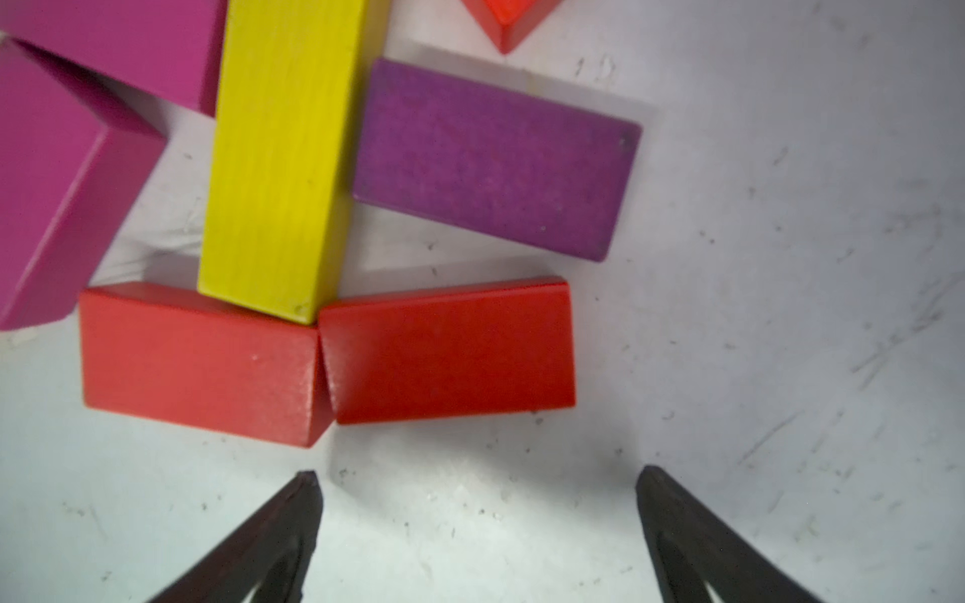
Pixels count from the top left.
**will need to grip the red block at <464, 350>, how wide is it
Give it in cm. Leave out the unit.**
3

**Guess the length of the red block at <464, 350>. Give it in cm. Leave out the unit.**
6

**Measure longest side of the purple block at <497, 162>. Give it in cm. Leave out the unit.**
6

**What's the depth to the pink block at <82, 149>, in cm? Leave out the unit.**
8

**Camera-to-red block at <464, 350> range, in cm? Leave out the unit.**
8

